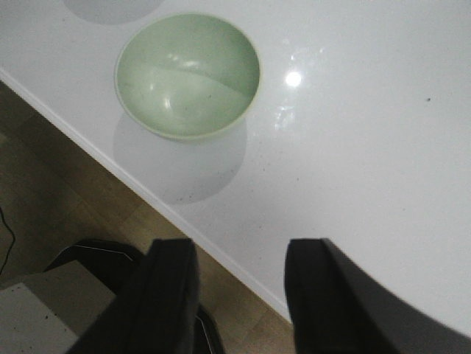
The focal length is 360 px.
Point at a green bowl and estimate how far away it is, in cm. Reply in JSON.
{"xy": [187, 74], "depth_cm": 39.1}
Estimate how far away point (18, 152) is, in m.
1.20
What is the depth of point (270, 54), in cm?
40.6
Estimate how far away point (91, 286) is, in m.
0.85
